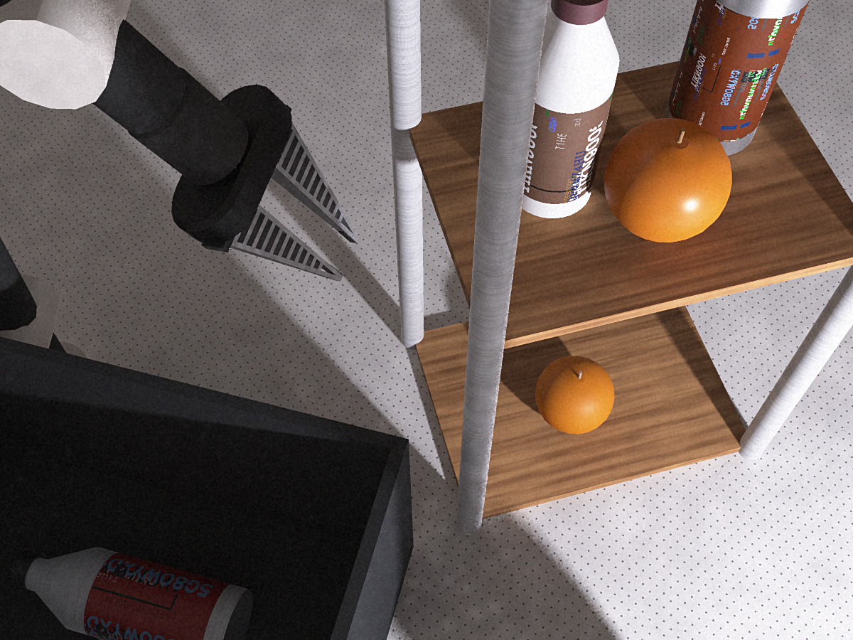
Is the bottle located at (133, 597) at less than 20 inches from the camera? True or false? False.
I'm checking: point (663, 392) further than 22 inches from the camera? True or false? True.
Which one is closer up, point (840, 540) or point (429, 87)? point (840, 540)
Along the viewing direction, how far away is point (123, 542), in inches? 33.3
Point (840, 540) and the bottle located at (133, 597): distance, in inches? 23.1
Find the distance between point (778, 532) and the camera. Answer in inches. 33.5
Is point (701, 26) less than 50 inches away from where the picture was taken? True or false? True.
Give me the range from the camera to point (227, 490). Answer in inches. 32.4
